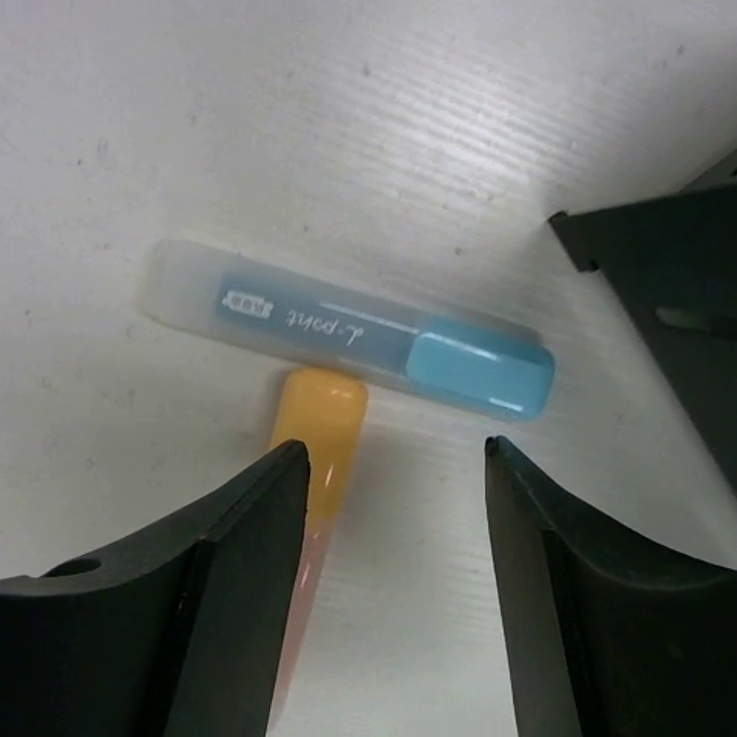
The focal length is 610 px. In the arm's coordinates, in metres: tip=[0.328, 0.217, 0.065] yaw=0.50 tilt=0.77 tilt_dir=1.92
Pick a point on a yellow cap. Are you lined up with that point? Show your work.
Yellow cap: pixel (324, 403)
Spot straight below the gripper: (384, 420)
Gap right in the image ≈ -0.018 m
Gap up in the image ≈ 0.009 m
Image right, in the arm's axes = (cos(yaw), sin(yaw)) = (cos(0.50), sin(0.50)) = (0.878, 0.479)
Image up, in the arm's axes = (-sin(yaw), cos(yaw)) = (-0.479, 0.878)
Move = gap right · image right + gap up · image up = -0.018 · (0.878, 0.479) + 0.009 · (-0.479, 0.878) = (-0.020, -0.001) m
Goal = tip + move = (0.328, 0.217) + (-0.020, -0.001) = (0.308, 0.216) m
Length of the move = √((-0.020)² + (-0.001)²) = 0.02002 m
Lined up (within 0.02 m)? 0.02002 ≥ 0.02, so no
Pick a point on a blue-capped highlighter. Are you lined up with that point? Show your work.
Blue-capped highlighter: pixel (221, 295)
Spot straight below the gripper: (384, 420)
Gap right in the image ≈ -0.045 m
Gap up in the image ≈ 0.039 m
Image right, in the arm's axes = (cos(yaw), sin(yaw)) = (cos(0.50), sin(0.50)) = (0.878, 0.479)
Image up, in the arm's axes = (-sin(yaw), cos(yaw)) = (-0.479, 0.878)
Move = gap right · image right + gap up · image up = -0.045 · (0.878, 0.479) + 0.039 · (-0.479, 0.878) = (-0.058, 0.013) m
Goal = tip + move = (0.328, 0.217) + (-0.058, 0.013) = (0.270, 0.230) m
Length of the move = √((-0.058)² + 0.013²) = 0.059 m
Lined up (within 0.02 m)? 0.059 ≥ 0.02, so no
